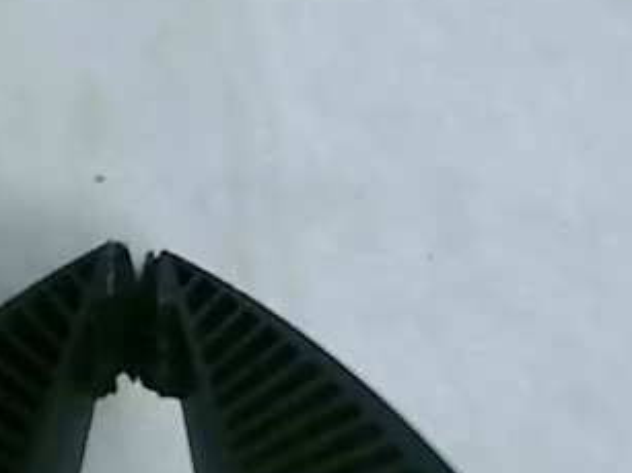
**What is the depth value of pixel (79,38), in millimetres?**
126mm.

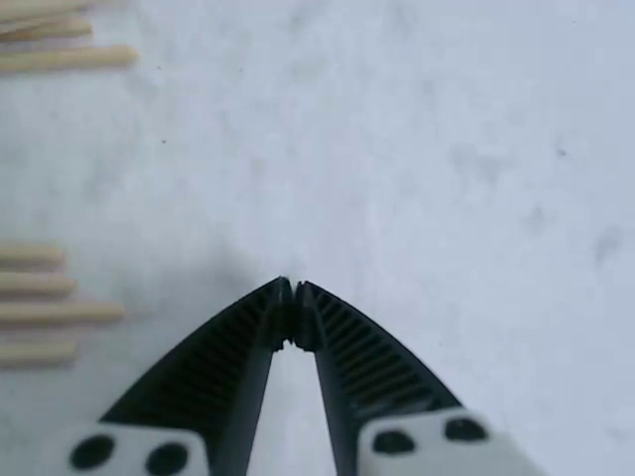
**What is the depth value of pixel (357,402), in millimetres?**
87mm.

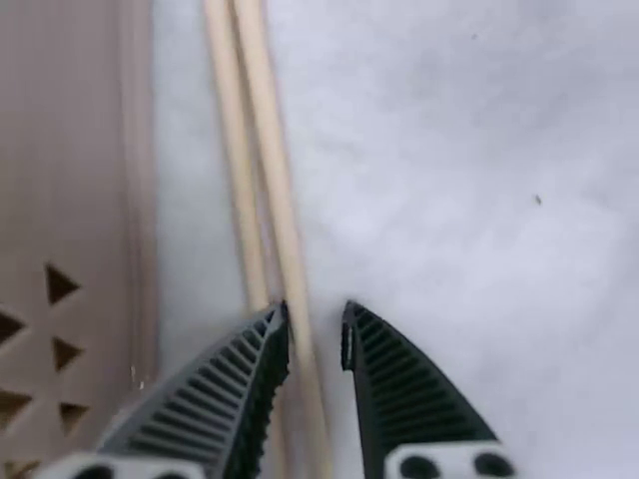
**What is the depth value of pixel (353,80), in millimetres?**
114mm.

